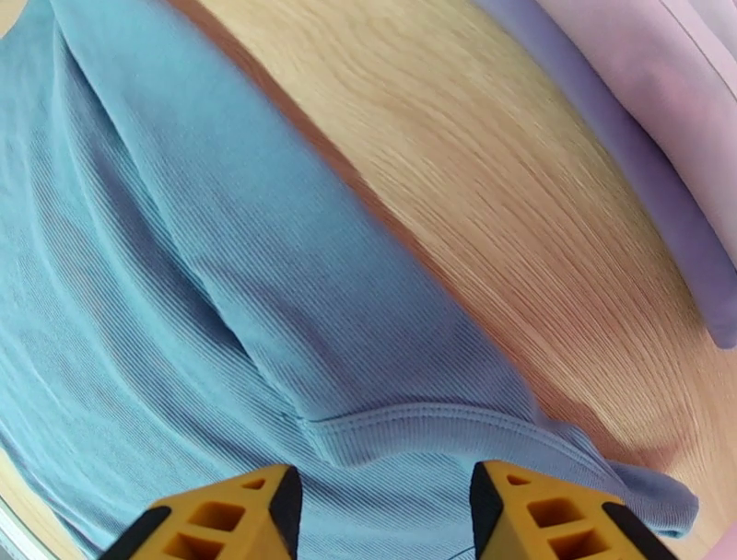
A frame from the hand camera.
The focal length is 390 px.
What distance separates the spot at (99, 294) from the camera? I need it in cm. Digits only.
12.8
What is the true 3D distance from the spot at (272, 311) to the spot at (281, 75)? I need it in cm. Digits only.
8.4
The spot at (112, 140) is how far from the camera? I need it in cm. Digits only.
11.6
